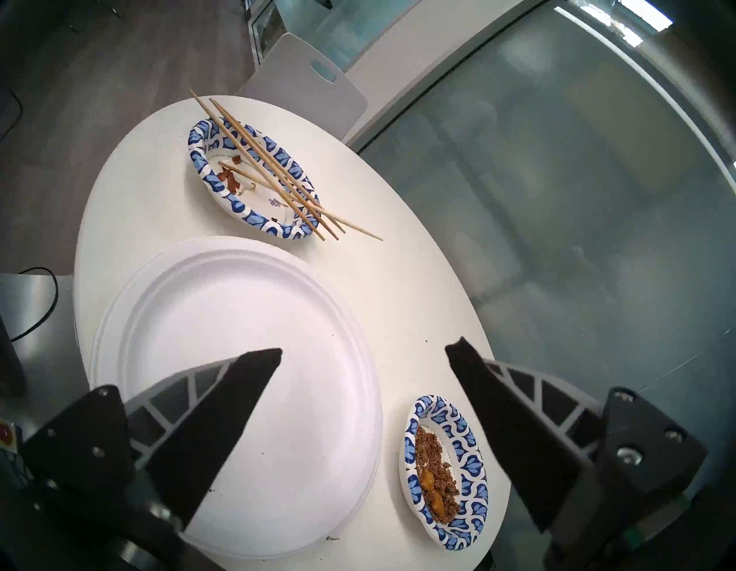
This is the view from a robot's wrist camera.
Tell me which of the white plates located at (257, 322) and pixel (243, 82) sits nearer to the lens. It's the white plates located at (257, 322).
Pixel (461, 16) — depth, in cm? 101.8cm or so.
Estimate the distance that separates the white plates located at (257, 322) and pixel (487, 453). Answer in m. Estimated: 0.486m.
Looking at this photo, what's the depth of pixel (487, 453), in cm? About 47.4cm from the camera.
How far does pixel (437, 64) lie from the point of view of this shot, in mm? It's 1069mm away.
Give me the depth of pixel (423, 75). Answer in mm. Looks like 1108mm.
